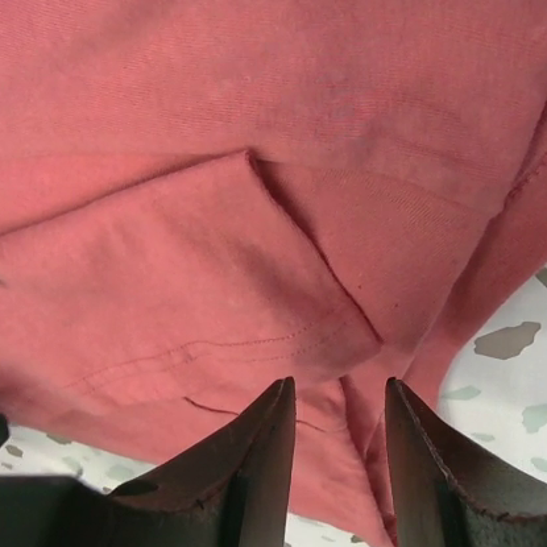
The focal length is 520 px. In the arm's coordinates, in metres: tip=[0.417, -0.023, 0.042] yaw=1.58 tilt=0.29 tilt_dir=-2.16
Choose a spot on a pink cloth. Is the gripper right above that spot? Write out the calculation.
Pink cloth: pixel (182, 204)
Spot straight below the gripper: (351, 349)
Offset right in the picture ≈ -0.049 m
Offset up in the picture ≈ 0.043 m
Picture right, in the arm's axes = (cos(yaw), sin(yaw)) = (cos(1.58), sin(1.58)) = (-0.009, 1.000)
Picture up, in the arm's axes = (-sin(yaw), cos(yaw)) = (-1.000, -0.009)
Move = offset right × picture right + offset up × picture up = -0.049 × (-0.009, 1.000) + 0.043 × (-1.000, -0.009) = (-0.043, -0.049) m
New position = tip + move = (0.417, -0.023) + (-0.043, -0.049) = (0.374, -0.072) m
Length of the move = √((-0.043)² + (-0.049)²) = 0.065 m
Lined up (within 0.02 m)? 0.065 ≥ 0.02, so no
